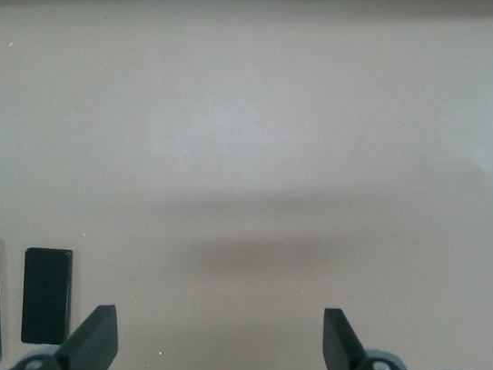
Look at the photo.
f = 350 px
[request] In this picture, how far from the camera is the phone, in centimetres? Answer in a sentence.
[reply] Seen from the camera, the phone lies at a depth of 56.3 cm.
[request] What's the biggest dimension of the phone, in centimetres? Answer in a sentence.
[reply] Tip to tip, the phone measures about 15.7 cm.
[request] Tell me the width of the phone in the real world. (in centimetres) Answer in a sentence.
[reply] Side to side, the width of the phone is about 7.4 cm.
